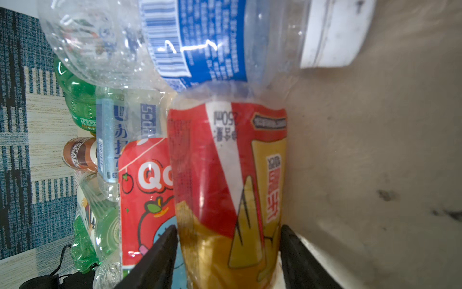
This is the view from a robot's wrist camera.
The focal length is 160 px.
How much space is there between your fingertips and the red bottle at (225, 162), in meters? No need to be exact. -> around 0.05 meters
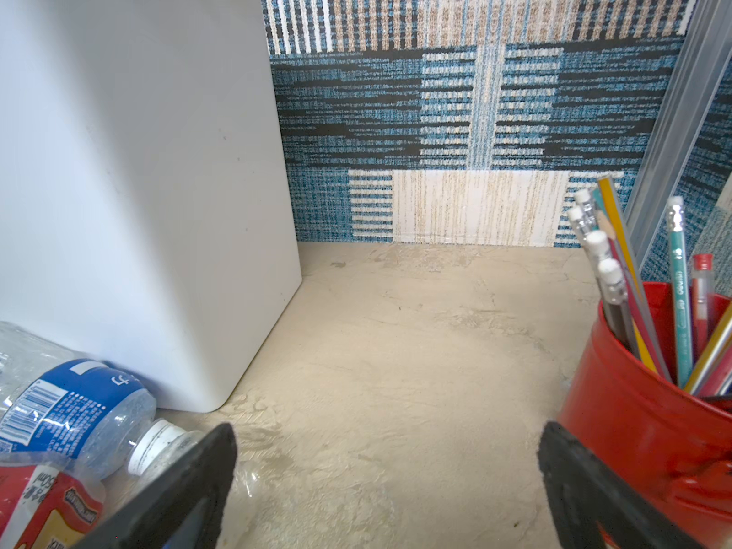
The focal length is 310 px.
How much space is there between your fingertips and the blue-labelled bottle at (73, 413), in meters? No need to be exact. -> around 0.21 meters
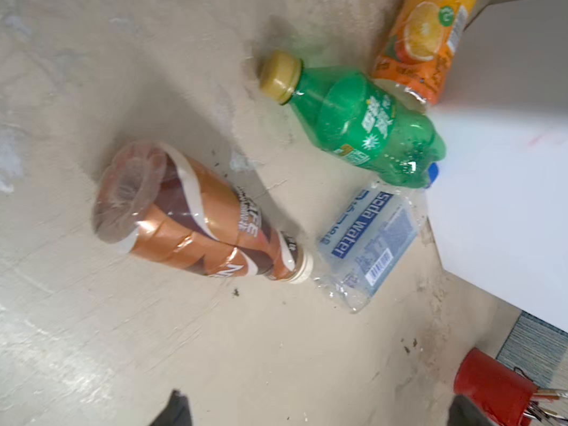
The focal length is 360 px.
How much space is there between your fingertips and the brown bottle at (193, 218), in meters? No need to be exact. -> around 0.12 meters
